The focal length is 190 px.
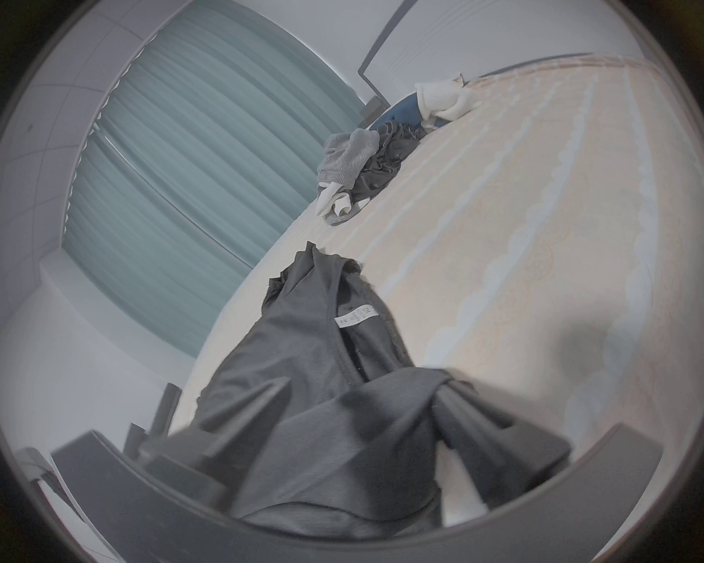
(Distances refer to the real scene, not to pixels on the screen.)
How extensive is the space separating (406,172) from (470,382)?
34.5 centimetres

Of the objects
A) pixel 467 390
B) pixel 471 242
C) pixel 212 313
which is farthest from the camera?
pixel 212 313

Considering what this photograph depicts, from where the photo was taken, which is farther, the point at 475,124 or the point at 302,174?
the point at 302,174

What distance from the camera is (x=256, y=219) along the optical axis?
1.468m

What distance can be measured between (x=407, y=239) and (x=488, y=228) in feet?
0.269

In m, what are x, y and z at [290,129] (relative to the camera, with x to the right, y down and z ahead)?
(-0.474, -1.180, 1.196)

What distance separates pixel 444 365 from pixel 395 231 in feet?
0.533

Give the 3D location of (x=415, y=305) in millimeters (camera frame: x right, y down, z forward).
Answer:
(46, 17, 134)

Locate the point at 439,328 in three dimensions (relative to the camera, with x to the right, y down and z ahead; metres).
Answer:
(0.054, 0.029, 0.110)

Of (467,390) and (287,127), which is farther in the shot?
(287,127)

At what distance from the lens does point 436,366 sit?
9.6cm

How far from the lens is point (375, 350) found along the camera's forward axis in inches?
4.99

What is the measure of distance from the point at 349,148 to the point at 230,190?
58.31 inches

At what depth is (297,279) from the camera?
1.026 ft

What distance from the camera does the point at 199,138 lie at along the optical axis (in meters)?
1.015

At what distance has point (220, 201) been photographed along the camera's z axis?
131.8 cm

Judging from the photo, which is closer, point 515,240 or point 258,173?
point 515,240

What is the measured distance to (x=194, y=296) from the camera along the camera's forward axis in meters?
1.645

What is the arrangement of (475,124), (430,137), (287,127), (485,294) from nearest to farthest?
1. (485,294)
2. (475,124)
3. (430,137)
4. (287,127)

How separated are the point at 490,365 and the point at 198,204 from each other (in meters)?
1.945

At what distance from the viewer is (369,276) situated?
0.650 feet

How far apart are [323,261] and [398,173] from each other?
0.815ft

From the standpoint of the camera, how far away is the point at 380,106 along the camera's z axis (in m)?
1.038
